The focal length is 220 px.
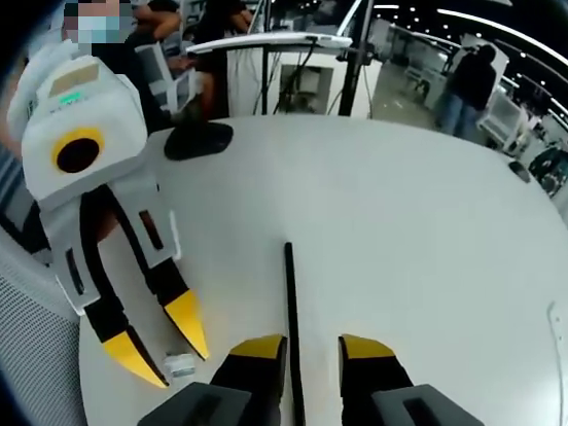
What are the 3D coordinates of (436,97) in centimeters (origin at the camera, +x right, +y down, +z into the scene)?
(258.4, -212.5, 272.7)

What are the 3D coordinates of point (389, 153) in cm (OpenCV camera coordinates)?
(15.9, -9.4, 29.8)

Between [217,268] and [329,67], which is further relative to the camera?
[329,67]

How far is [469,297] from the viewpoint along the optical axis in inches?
5.74

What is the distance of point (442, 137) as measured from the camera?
0.389 m

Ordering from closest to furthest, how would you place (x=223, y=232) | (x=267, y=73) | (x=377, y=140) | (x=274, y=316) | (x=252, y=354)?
(x=252, y=354)
(x=274, y=316)
(x=223, y=232)
(x=377, y=140)
(x=267, y=73)

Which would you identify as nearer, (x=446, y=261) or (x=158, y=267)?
(x=158, y=267)

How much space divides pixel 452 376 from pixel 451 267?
11.3 centimetres

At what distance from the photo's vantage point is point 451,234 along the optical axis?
0.199 meters

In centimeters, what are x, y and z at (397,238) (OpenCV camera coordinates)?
(11.2, 2.4, 19.4)

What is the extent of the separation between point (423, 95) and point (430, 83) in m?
0.300

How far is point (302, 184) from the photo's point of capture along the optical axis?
238 millimetres

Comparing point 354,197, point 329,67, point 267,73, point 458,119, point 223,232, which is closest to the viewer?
point 223,232

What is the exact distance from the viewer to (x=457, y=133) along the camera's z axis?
6.422ft

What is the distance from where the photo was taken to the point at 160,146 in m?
0.295

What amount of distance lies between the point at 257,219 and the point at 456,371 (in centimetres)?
23.2

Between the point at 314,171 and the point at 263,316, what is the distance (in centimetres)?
17.3

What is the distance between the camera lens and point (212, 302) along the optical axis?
149 mm

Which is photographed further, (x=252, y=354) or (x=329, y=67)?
(x=329, y=67)

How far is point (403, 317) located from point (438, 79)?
4294mm

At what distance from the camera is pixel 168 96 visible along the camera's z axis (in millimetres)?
1045

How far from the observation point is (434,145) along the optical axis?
348 millimetres

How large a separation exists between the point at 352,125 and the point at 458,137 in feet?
8.998
